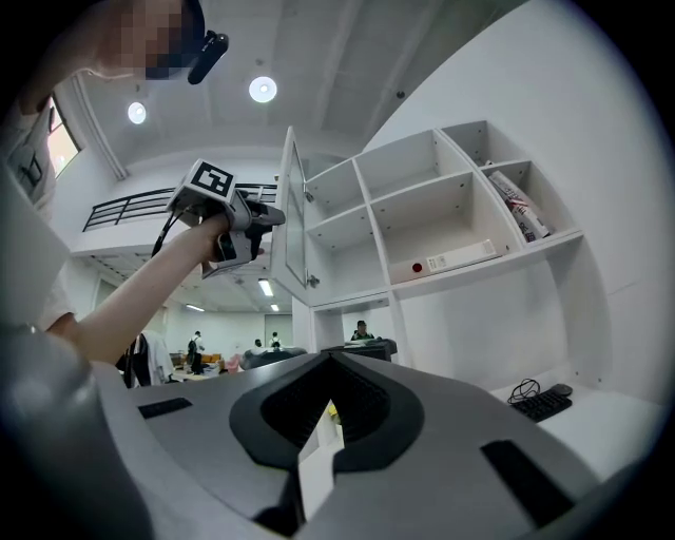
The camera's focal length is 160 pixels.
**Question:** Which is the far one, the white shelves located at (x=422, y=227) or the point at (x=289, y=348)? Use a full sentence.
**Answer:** As for the white shelves located at (x=422, y=227) and the point at (x=289, y=348), the farther away is the point at (x=289, y=348).

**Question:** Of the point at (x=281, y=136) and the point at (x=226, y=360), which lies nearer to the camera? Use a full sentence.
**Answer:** Between the point at (x=226, y=360) and the point at (x=281, y=136), the nearer to the camera turns out to be the point at (x=281, y=136).

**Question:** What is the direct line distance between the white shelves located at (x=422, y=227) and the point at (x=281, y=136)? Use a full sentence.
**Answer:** In the real scene, the white shelves located at (x=422, y=227) and the point at (x=281, y=136) are separated by 4.074 m, point to point.

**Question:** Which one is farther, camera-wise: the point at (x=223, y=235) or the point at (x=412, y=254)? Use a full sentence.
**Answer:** From the camera's viewpoint, the farther of the point at (x=223, y=235) and the point at (x=412, y=254) is the point at (x=412, y=254).

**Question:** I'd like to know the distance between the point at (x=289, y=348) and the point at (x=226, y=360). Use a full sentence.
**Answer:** The distance separating the point at (x=289, y=348) and the point at (x=226, y=360) is roughly 5.750 m.

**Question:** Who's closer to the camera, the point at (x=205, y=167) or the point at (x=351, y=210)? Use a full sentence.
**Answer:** The nearer to the camera, of the point at (x=205, y=167) and the point at (x=351, y=210), is the point at (x=205, y=167).

